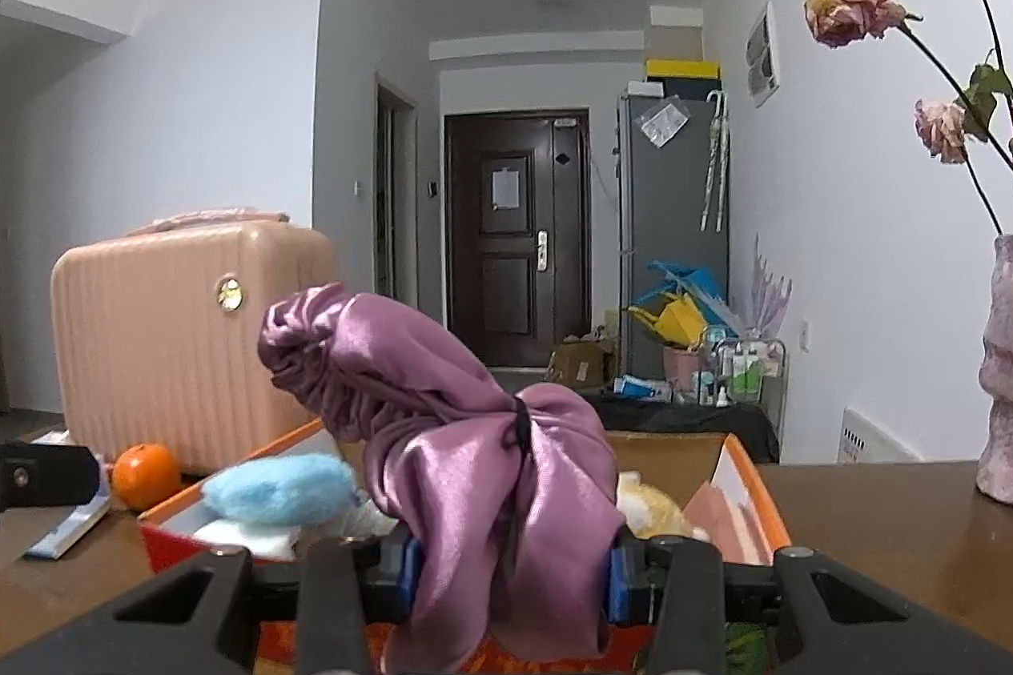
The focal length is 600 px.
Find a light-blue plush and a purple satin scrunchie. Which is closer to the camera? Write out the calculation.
Light-blue plush: pixel (281, 488), depth ≈ 29.2 cm
Purple satin scrunchie: pixel (517, 554), depth ≈ 10.7 cm
Compare the depths: 10.7 < 29.2
Closer to the camera: purple satin scrunchie
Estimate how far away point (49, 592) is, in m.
0.293
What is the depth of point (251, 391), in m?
0.476
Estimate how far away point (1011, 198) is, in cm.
63.8
